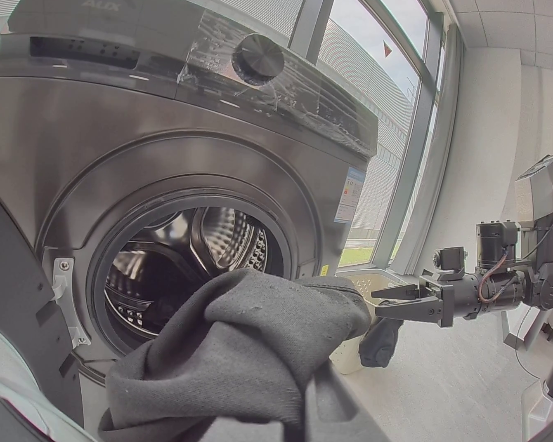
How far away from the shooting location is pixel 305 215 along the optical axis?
0.359m

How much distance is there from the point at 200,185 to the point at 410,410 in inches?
38.14

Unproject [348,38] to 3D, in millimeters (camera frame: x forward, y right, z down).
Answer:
(1053, 428, -1144)

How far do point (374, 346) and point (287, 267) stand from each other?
1.513ft

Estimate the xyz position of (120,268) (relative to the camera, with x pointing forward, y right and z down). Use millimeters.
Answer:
(480, -404, 119)

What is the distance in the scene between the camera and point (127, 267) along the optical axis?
0.491m

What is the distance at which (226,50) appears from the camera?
0.200 meters

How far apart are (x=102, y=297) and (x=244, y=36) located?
0.358 m

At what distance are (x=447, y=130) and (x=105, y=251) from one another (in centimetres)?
254.5

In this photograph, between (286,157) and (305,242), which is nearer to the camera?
(286,157)

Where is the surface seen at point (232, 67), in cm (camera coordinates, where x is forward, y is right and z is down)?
(20.7, -5.1, -17.1)

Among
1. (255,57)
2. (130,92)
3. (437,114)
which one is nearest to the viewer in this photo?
(130,92)

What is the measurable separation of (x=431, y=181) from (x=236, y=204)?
2.176m

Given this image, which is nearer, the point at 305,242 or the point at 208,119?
the point at 208,119

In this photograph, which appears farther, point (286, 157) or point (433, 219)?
point (433, 219)

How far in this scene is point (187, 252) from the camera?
553mm

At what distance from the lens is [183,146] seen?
0.221 meters

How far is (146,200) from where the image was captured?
219 mm

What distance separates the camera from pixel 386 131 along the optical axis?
156.2 centimetres

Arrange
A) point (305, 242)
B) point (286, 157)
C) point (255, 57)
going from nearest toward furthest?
point (255, 57) → point (286, 157) → point (305, 242)

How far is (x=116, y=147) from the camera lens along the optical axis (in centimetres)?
18.0

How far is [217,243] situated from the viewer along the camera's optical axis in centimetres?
62.9

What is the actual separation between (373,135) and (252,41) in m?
0.287
